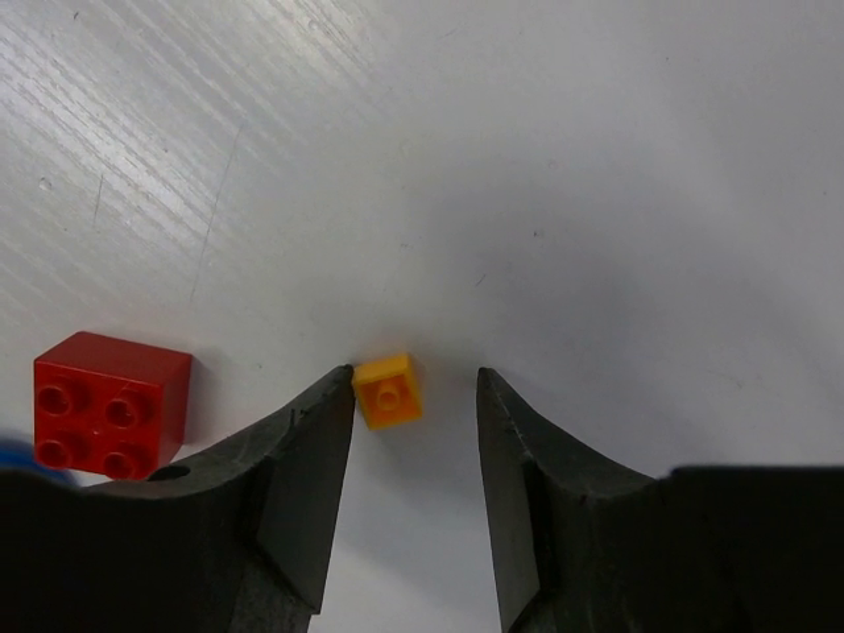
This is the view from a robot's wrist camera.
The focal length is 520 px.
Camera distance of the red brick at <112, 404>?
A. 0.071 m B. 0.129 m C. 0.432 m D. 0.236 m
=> B. 0.129 m
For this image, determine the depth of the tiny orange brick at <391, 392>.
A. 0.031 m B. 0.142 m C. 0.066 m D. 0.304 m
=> B. 0.142 m
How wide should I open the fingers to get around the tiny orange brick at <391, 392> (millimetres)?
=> 17 mm
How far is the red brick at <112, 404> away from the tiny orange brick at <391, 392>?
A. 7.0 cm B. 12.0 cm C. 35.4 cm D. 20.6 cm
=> A. 7.0 cm
